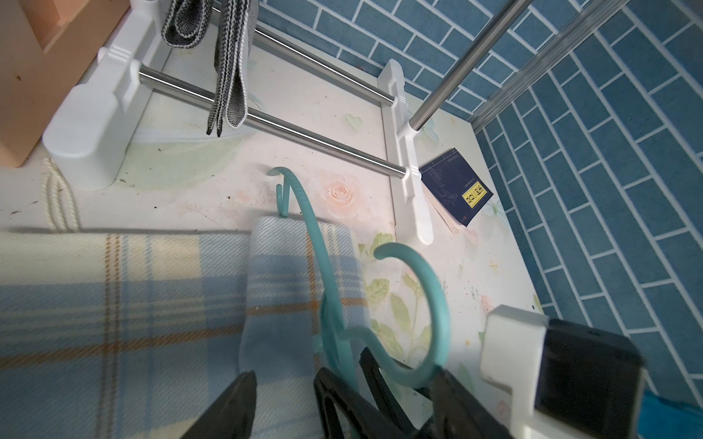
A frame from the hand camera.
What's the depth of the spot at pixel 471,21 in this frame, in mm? 483 millimetres
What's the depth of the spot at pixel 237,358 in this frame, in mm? 209 millimetres
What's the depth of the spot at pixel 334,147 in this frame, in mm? 337 millimetres
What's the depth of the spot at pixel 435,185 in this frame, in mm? 461 millimetres
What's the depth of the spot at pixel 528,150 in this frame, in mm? 579 millimetres
